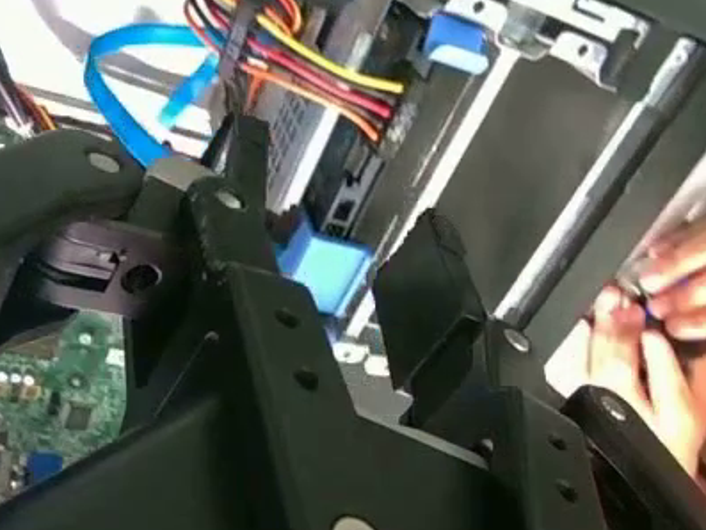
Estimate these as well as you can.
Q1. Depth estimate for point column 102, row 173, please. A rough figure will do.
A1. 4 in

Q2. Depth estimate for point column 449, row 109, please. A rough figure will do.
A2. 8 in

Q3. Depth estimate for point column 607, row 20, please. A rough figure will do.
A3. 7 in

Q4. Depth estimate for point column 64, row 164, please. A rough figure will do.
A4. 4 in

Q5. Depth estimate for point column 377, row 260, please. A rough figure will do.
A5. 9 in

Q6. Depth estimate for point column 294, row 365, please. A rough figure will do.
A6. 3 in

